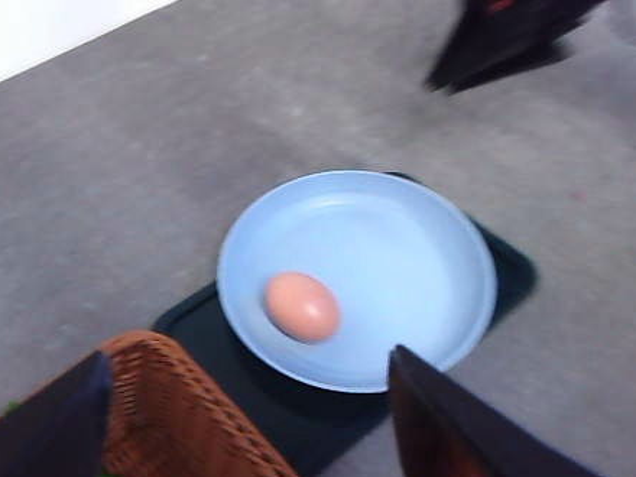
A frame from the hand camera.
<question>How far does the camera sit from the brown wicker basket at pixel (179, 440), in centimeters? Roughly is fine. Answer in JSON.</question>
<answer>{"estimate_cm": 43}</answer>
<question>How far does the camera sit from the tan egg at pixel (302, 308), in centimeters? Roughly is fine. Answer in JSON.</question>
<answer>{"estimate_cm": 48}</answer>
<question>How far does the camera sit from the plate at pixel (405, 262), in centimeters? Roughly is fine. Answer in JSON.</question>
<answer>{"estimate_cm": 53}</answer>
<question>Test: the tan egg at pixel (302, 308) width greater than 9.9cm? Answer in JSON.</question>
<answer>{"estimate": false}</answer>
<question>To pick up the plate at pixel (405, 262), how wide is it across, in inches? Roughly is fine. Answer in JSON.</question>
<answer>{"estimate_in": 8}</answer>
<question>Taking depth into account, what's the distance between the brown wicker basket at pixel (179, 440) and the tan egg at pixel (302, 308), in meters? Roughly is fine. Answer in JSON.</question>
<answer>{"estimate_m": 0.12}</answer>
